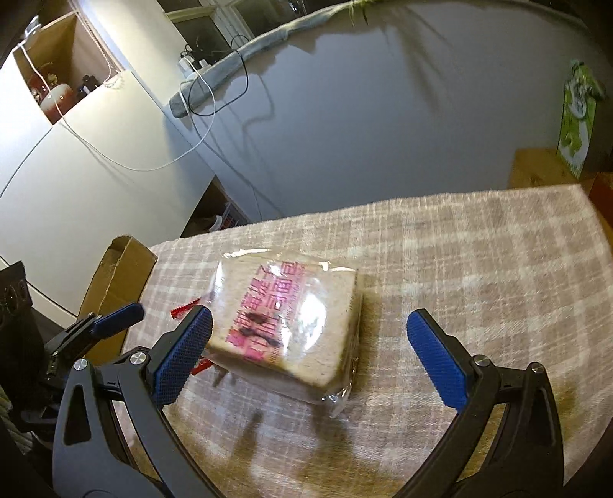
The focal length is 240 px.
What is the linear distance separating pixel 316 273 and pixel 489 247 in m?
0.132

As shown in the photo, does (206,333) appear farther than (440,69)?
No

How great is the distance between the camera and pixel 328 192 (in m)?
0.741

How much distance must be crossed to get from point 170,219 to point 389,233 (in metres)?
0.631

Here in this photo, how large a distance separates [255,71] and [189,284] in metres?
0.494

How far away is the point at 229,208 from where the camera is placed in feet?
2.809

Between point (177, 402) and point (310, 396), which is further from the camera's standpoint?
point (177, 402)

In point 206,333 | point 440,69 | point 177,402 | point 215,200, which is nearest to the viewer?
point 206,333

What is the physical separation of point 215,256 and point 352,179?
512 millimetres

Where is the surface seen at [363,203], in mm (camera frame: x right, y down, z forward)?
(178, -124, 743)

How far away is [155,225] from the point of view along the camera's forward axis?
1.824 ft

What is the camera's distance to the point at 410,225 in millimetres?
182

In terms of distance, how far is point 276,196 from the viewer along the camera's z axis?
2.654 ft

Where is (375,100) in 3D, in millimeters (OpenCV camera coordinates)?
(154, -326, 458)

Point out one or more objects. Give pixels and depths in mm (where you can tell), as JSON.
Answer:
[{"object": "checked tablecloth", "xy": [478, 261], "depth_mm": 138}, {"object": "wooden box", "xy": [536, 168]}]

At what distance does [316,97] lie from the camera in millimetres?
485

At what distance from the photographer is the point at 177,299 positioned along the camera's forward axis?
0.261 metres

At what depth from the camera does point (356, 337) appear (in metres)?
0.141
